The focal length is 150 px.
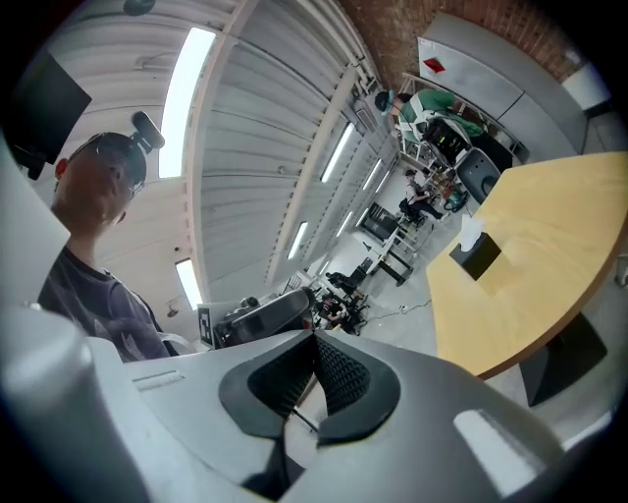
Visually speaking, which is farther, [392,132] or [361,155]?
[361,155]

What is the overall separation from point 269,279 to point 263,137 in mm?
3591

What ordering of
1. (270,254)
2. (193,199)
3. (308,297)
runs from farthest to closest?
(270,254) → (193,199) → (308,297)

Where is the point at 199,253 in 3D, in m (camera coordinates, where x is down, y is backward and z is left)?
(-0.025, -1.720, 1.544)

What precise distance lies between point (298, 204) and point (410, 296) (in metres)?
2.693

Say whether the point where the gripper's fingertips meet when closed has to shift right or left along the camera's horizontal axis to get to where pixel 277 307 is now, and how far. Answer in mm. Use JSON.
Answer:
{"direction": "left", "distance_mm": 32}

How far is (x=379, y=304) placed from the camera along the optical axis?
3.343 meters

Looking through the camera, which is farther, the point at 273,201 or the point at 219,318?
the point at 273,201

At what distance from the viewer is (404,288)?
263.7cm

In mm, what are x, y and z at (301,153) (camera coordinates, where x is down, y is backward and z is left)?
(-1758, -2264, 212)

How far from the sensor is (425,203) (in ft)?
9.858

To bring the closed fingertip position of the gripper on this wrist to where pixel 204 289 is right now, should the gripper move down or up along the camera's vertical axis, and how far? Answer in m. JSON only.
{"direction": "down", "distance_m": 0.518}

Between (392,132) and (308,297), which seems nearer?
(308,297)

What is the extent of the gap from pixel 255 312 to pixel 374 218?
5.760 meters

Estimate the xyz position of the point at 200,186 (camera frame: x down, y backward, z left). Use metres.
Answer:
(-0.714, -1.225, 1.162)

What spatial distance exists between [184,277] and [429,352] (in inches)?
110.20

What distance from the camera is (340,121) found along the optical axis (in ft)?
7.544

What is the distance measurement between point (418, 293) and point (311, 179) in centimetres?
276.7

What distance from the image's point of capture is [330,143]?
257.8cm

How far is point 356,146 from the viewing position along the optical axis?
11.083 ft

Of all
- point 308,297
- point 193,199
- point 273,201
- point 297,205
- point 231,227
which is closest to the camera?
point 308,297

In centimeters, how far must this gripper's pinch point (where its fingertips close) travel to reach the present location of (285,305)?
5.0

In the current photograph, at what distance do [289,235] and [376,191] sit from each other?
155.92 inches

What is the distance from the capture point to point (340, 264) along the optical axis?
17.303 ft

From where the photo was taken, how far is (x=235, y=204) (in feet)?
6.471

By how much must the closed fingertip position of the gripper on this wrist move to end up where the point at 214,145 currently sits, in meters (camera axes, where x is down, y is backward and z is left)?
(-1.245, -1.108, 1.073)

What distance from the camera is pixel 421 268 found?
2.513 metres
